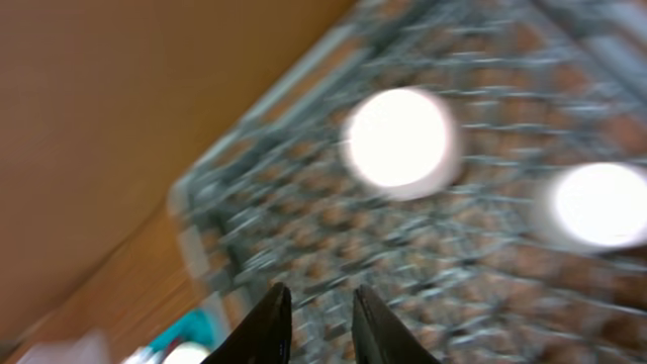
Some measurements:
(1) how far behind the surface at (x=589, y=196), depth-wise, is the surface at (x=289, y=140)?
Solution: 9.8 inches.
(2) From where this photo was taken, how far away is the surface at (x=225, y=155)?
Solution: 17.6 inches.
(3) Nearer to camera: the surface at (x=290, y=63), or the surface at (x=559, y=125)?
Solution: The surface at (x=559, y=125).
(4) 30 inches: is the surface at (x=506, y=64) farther than that from the camera? True or false?
Solution: False.
(5) Check: the surface at (x=294, y=167) nearer than 9.5 inches to camera? True or false?
Solution: False.
